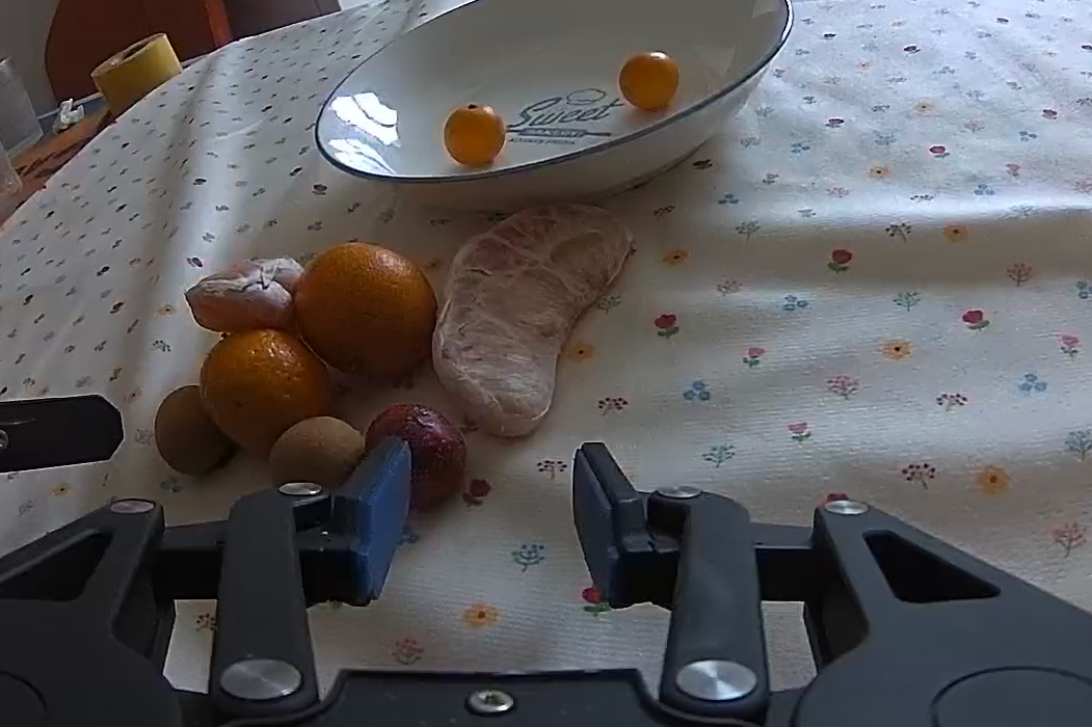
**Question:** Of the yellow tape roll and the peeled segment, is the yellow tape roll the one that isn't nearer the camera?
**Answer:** yes

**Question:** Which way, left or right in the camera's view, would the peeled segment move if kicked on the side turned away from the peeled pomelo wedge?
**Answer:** right

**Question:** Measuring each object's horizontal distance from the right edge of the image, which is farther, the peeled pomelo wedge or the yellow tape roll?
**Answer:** the yellow tape roll

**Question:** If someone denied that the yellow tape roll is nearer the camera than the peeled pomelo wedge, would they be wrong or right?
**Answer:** right

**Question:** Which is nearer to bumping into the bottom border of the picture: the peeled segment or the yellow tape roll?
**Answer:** the peeled segment

